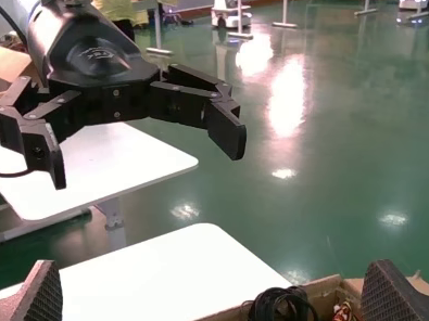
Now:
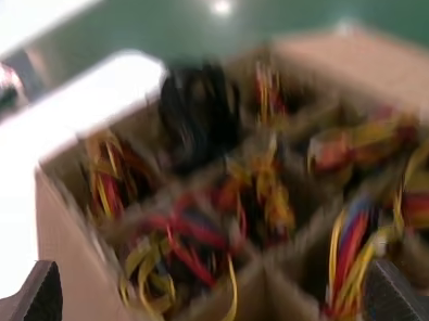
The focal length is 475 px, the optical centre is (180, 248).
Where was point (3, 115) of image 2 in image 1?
[77, 236]
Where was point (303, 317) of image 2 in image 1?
out of view
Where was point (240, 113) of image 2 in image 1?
out of view
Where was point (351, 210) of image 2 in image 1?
out of view
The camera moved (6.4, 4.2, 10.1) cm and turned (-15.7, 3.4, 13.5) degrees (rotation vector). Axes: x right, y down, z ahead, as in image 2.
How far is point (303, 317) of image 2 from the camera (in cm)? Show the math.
Same point in image 1: out of view, so can't triangulate
Depth ≈ 30.7 cm
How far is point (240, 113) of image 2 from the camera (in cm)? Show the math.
Same point in image 1: out of view, so can't triangulate
Depth ≈ 42.3 cm
